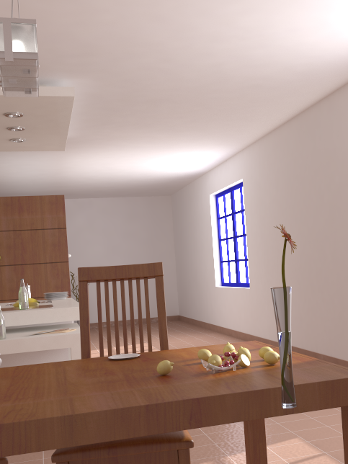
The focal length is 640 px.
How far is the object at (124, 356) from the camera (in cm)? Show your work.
Opposite edges: (108, 357), (140, 355)
Actual size ≈ 10.9 cm
Size in the image = √((140 - 108)² + (357 - 355)²) = 32 px
Depth = focal length × actual size / size in the image = 640 × 10.9 / 32 = 218.0 cm
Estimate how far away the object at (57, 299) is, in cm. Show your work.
Opposite edges: (45, 298), (69, 297)
Actual size ≈ 24.3 cm
Size in the image = √((69 - 45)² + (298 - 297)²) = 24 px
Depth = focal length × actual size / size in the image = 640 × 24.3 / 24 = 648.0 cm
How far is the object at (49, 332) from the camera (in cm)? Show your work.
Opposite edges: (31, 334), (73, 329)
Actual size ≈ 29.4 cm
Size in the image = √((73 - 31)² + (334 - 329)²) = 42 px
Depth = focal length × actual size / size in the image = 640 × 29.4 / 42 = 448.0 cm
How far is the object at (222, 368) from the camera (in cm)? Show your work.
Opposite edges: (200, 360), (238, 363)
Actual size ≈ 10.5 cm
Size in the image = √((238 - 200)² + (363 - 360)²) = 38 px
Depth = focal length × actual size / size in the image = 640 × 10.5 / 38 = 176.8 cm
